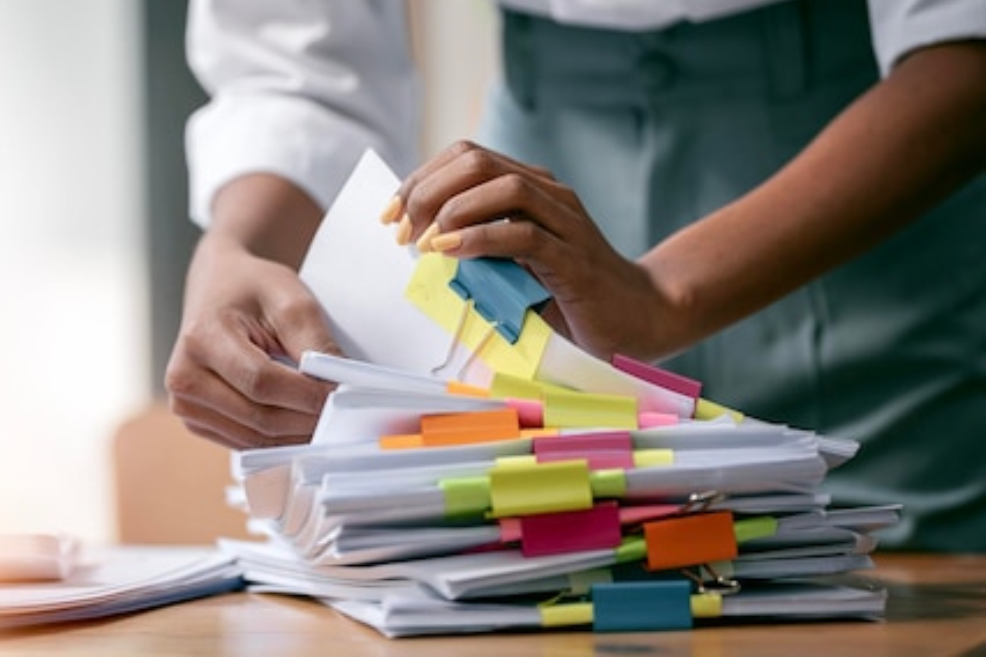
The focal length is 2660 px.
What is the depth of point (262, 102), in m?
1.704
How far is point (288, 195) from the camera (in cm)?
164.2
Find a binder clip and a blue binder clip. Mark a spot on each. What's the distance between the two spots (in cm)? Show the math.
Binder clip: at (491, 301), depth ≈ 126.3 cm
Blue binder clip: at (642, 607), depth ≈ 116.3 cm
Offset in the image plane ≈ 14.5 cm
Depth offset = 126.3 - 116.3 = 10.0 cm
Straight-line distance = √(offset in the image plane² + depth offset²) = √(14.5² + 10.0²) = 17.6 cm
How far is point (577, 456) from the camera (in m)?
1.170
